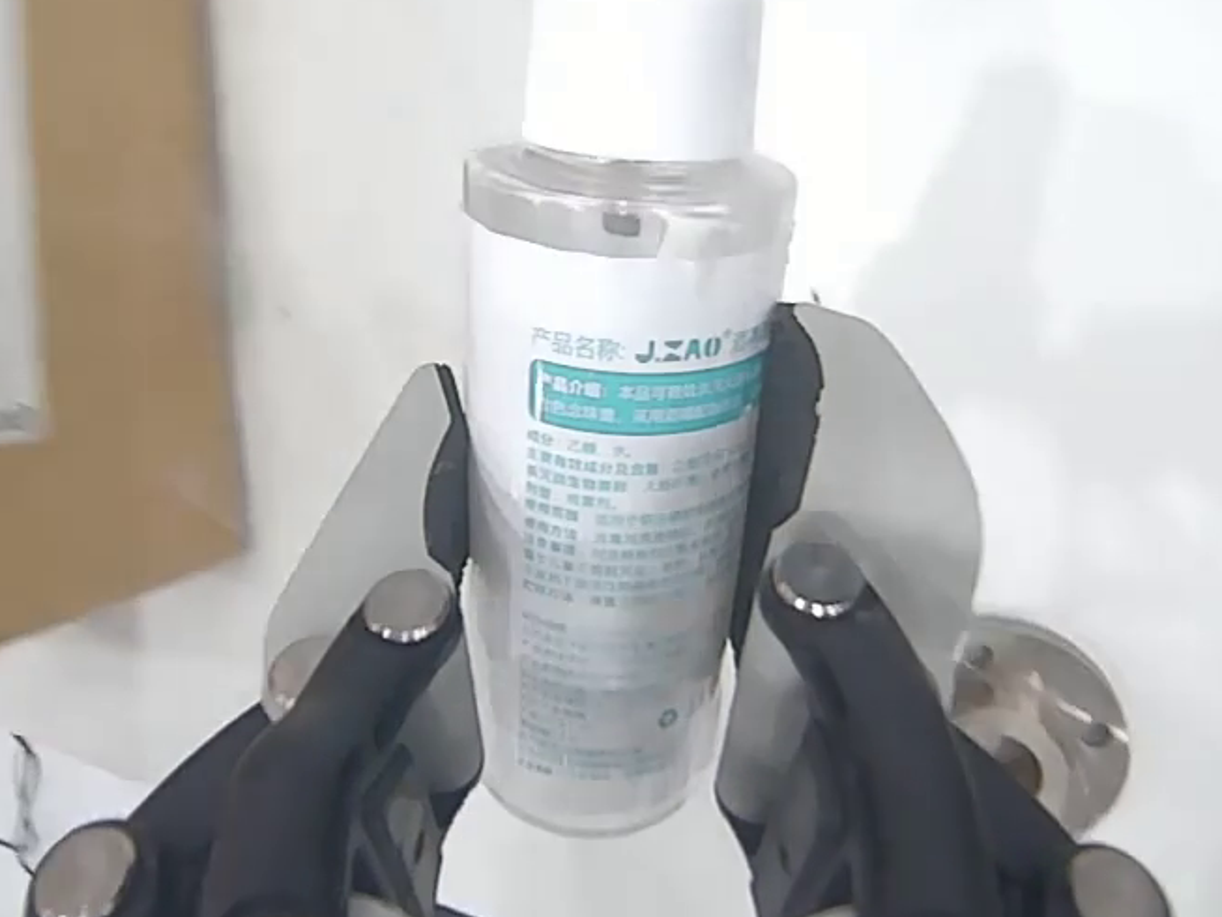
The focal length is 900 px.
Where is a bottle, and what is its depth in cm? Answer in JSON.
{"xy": [627, 238], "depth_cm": 8.7}
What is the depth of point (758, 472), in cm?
10.7
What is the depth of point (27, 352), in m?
0.239
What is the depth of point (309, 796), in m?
0.069
